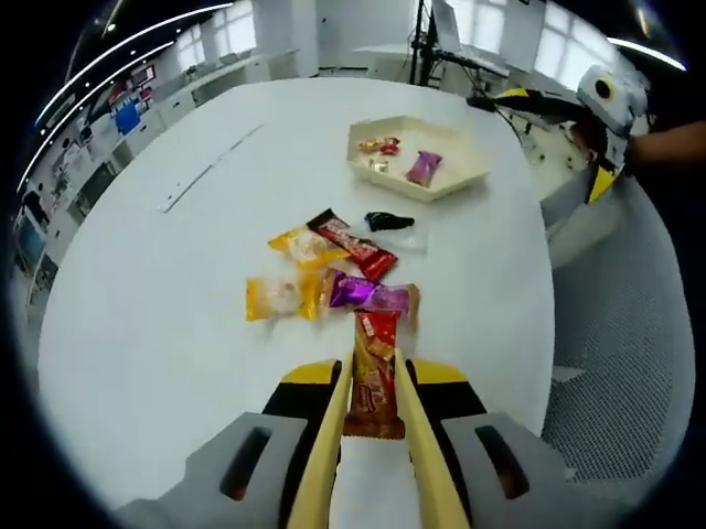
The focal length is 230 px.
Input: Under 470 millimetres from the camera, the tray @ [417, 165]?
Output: yes
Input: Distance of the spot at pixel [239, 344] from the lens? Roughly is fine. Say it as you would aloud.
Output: one hundred eighty-one millimetres
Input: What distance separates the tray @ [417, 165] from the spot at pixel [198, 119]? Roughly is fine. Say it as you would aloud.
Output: seven hundred ninety-eight millimetres
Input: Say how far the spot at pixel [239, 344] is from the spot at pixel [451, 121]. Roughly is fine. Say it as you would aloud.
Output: five hundred sixty millimetres
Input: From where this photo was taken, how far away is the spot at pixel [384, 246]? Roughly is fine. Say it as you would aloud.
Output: two hundred thirty-eight millimetres
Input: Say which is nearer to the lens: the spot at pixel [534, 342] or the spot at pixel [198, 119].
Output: the spot at pixel [534, 342]
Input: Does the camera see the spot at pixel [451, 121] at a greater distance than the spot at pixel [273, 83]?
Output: no
